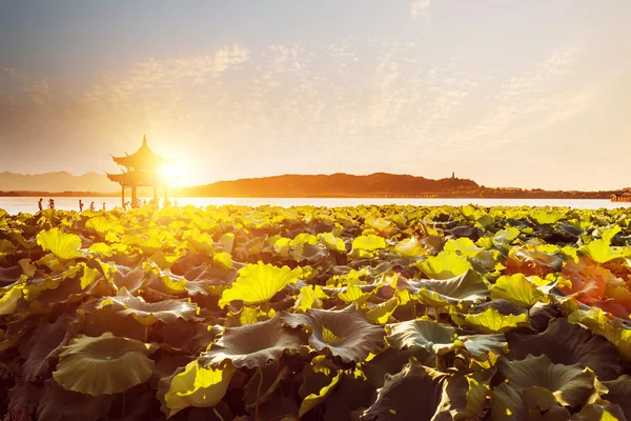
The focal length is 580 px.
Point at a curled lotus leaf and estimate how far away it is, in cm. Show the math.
Position in the image: (569, 348)
Edges: (508, 336), (619, 359)
Size in pixels = sqrt((619 - 508)^2 + (359 - 336)^2) = 113 px
True size: about 49.2 cm
Distance from the camera = focal length * true size / size in pixels = 580 * 49.2 / 113 = 252.5 cm
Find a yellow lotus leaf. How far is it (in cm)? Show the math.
Position in the image: (103, 364)
Edges: (53, 373), (153, 361)
Size in pixels = sqrt((153 - 53)^2 + (373 - 361)^2) = 101 px
True size: about 43.8 cm
Distance from the camera = focal length * true size / size in pixels = 580 * 43.8 / 101 = 251.5 cm
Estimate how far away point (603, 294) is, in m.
2.567
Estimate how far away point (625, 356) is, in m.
2.472
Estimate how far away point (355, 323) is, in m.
2.513
